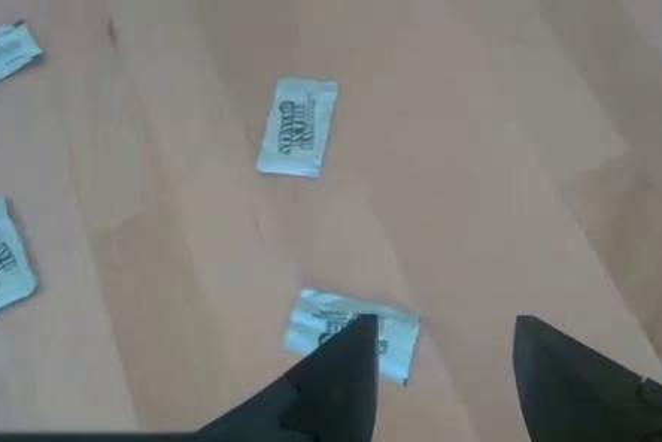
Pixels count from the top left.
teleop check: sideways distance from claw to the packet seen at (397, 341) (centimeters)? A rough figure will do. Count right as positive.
-1
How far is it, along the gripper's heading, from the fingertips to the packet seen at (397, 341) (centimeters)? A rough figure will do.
11
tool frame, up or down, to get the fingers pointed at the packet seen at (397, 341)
down
